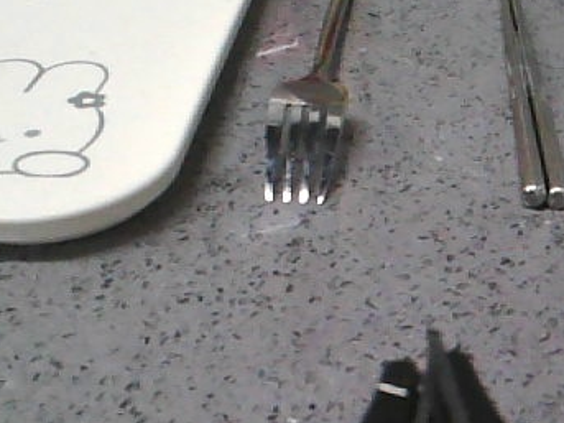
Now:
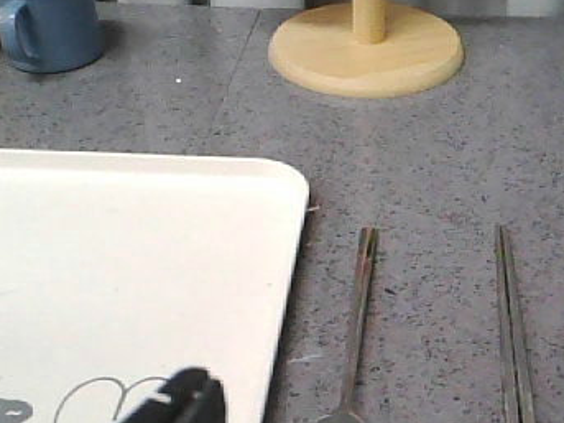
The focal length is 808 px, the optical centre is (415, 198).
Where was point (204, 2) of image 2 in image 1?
out of view
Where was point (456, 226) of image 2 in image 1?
out of view
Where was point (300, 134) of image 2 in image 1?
out of view
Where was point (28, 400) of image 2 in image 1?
out of view
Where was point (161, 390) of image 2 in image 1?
on the gripper
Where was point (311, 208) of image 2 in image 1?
out of view
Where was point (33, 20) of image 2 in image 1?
out of view
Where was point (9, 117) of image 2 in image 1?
out of view
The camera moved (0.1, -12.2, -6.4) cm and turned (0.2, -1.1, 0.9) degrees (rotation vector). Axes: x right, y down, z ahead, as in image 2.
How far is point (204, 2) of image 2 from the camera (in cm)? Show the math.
Same point in image 1: out of view, so can't triangulate
Estimated depth ≈ 71.0 cm
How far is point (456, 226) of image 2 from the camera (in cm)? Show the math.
Same point in image 1: out of view, so can't triangulate
Estimated depth ≈ 44.9 cm
